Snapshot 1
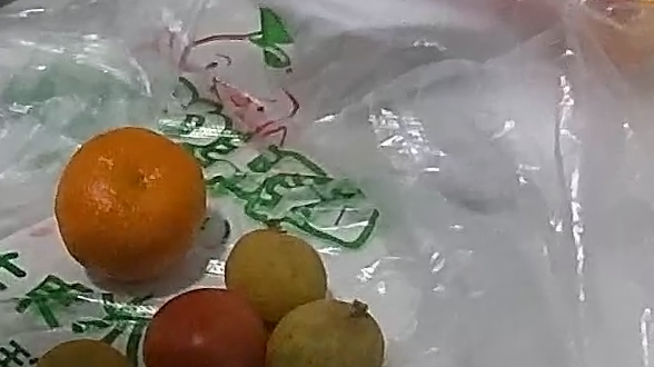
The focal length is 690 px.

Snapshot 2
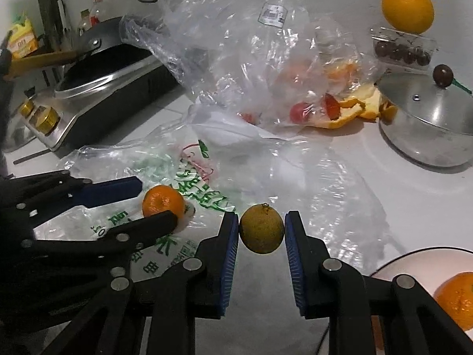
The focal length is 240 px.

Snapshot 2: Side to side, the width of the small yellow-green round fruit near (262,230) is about 1 in.
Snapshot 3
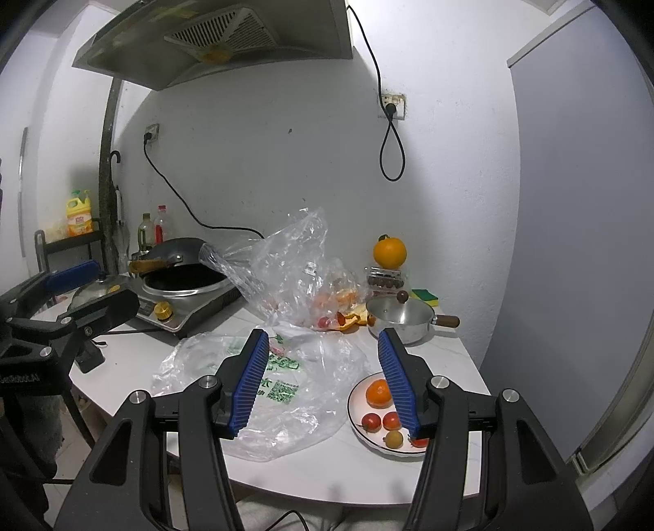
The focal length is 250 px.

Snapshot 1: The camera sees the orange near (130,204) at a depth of 7 in.
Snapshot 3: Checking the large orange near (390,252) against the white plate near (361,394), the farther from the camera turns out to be the large orange.
